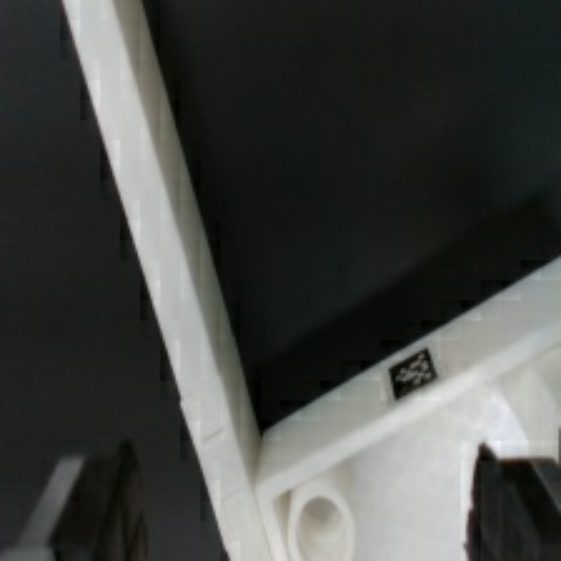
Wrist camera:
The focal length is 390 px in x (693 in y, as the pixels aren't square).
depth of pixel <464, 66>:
17.8 centimetres.
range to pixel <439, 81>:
18.0 centimetres.
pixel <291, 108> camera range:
18.9 centimetres.
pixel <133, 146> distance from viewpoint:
16.9 centimetres.
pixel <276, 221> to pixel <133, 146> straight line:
6.9 centimetres.
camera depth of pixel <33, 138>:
20.4 centimetres.
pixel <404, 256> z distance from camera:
19.5 centimetres.
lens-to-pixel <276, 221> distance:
19.9 centimetres.
